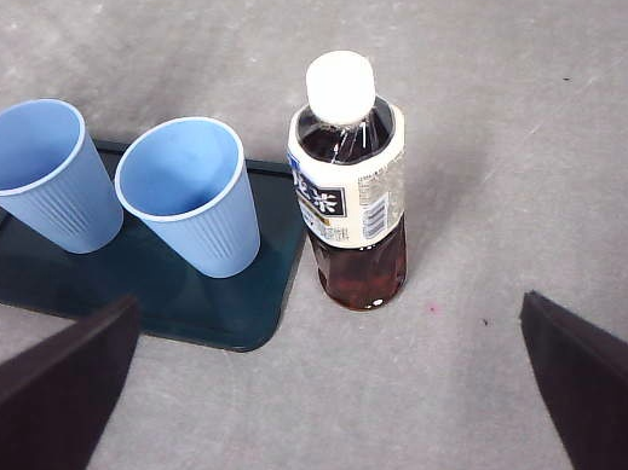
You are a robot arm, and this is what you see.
<question>Determine how far the end effector tips are from the bottle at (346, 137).</question>
<answer>About 144 millimeters.</answer>
<question>In the approach direction, what's the distance between the fingertips and the dark liquid at (362, 278)?</question>
<answer>About 203 millimeters.</answer>
<question>Say the depth of the white cap.</question>
<answer>About 248 millimeters.</answer>
<question>If I wanted my jaws lined up with the white cap, how far would I slide sideways?</question>
<answer>4 millimeters right.</answer>
